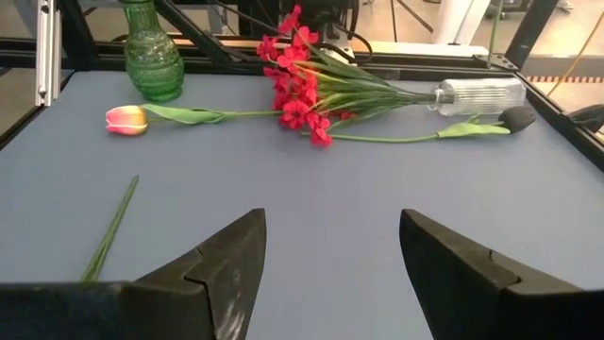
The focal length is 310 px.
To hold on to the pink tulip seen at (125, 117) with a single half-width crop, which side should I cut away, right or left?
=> right
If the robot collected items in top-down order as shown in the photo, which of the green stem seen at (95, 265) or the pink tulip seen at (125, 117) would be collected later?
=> the green stem
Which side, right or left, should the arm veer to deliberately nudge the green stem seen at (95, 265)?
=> left
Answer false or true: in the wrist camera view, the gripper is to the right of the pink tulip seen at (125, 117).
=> true
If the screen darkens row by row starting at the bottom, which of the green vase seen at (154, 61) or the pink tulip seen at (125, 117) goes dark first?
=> the pink tulip
